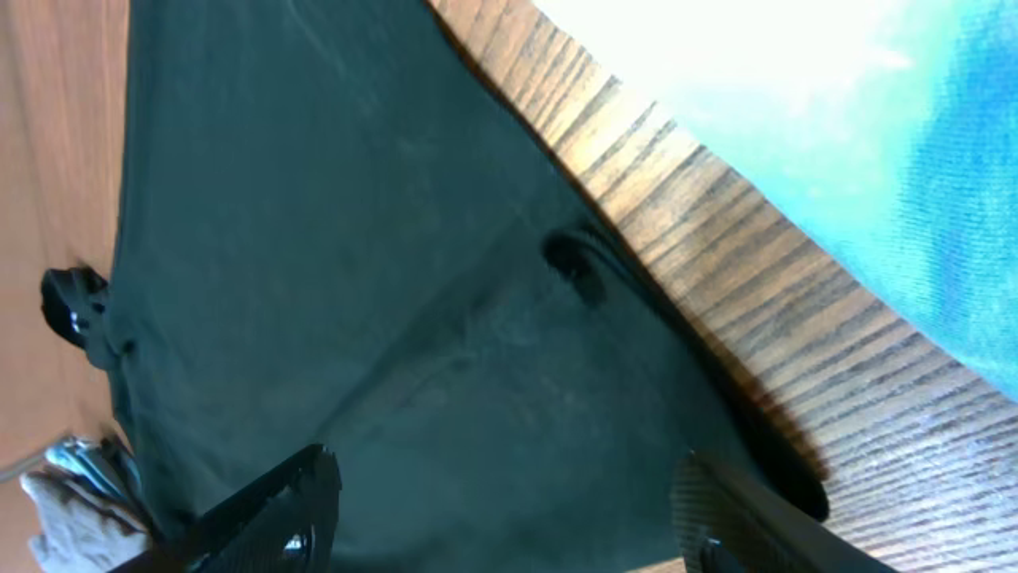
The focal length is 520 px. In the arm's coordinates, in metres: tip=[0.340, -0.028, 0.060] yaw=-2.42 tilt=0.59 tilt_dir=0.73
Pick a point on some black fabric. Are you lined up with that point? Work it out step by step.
Black fabric: pixel (344, 312)
Spot straight below the gripper: (642, 323)
Error right in the image ≈ -0.139 m
Error up in the image ≈ -0.040 m (as if seen from straight overhead; perspective puts the point's pixel above the landing spot)
Image right, in the arm's axes = (cos(yaw), sin(yaw)) = (cos(-2.42), sin(-2.42)) = (-0.751, -0.661)
Image up, in the arm's axes = (-sin(yaw), cos(yaw)) = (0.661, -0.751)
Move = error right × image right + error up × image up = -0.139 × (-0.751, -0.661) + (-0.040) × (0.661, -0.751) = (0.078, 0.122) m
New position = tip + move = (0.340, -0.028) + (0.078, 0.122) = (0.418, 0.094) m
Distance to move = √(0.078² + 0.122²) = 0.145 m
Lined up (within 0.02 m)? 0.145 ≥ 0.02, so no
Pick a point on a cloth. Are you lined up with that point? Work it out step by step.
Cloth: pixel (847, 96)
Spot straight below the gripper: (642, 323)
Error right in the image ≈ 0.036 m
Error up in the image ≈ 0.065 m
Image right, in the arm's axes = (cos(yaw), sin(yaw)) = (cos(-2.42), sin(-2.42)) = (-0.751, -0.661)
Image up, in the arm's axes = (-sin(yaw), cos(yaw)) = (0.661, -0.751)
Move = error right × image right + error up × image up = 0.036 × (-0.751, -0.661) + 0.065 × (0.661, -0.751) = (0.016, -0.073) m
New position = tip + move = (0.340, -0.028) + (0.016, -0.073) = (0.356, -0.101) m
Distance to move = √(0.016² + (-0.073)²) = 0.075 m
Lined up (within 0.02 m)? 0.075 ≥ 0.02, so no
